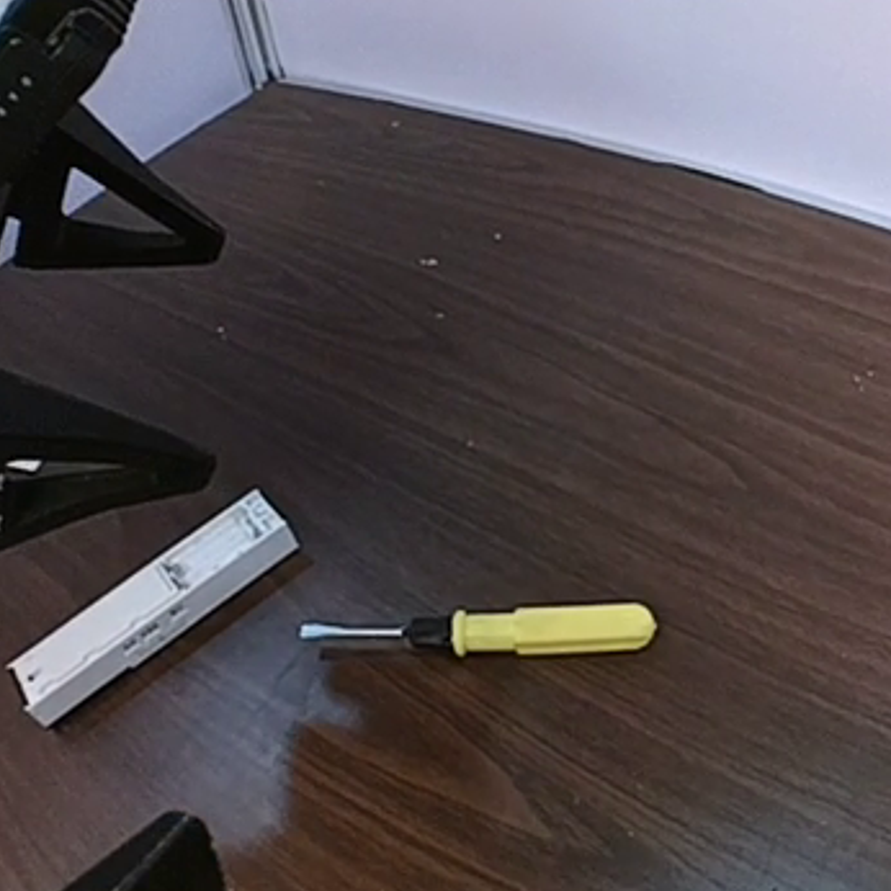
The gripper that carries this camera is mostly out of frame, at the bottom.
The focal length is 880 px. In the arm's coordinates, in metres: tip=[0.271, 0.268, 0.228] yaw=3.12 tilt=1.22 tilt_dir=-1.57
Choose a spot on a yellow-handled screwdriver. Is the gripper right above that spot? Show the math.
Yellow-handled screwdriver: pixel (593, 627)
Where the gripper would land: below the image
Offset right in the image ≈ -0.011 m
Offset up in the image ≈ 0.160 m
Image right, in the arm's axes = (cos(yaw), sin(yaw)) = (cos(3.12), sin(3.12)) = (-1.000, 0.022)
Image up, in the arm's axes = (-sin(yaw), cos(yaw)) = (-0.022, -1.000)
Move = offset right · image right + offset up · image up = -0.011 · (-1.000, 0.022) + 0.160 · (-0.022, -1.000) = (0.007, -0.160) m
Target = tip + move = (0.271, 0.268) + (0.007, -0.160) = (0.278, 0.108) m
Distance to move = √(0.007² + (-0.160)²) = 0.160 m
Lined up (within 0.02 m)? 0.160 ≥ 0.02, so no
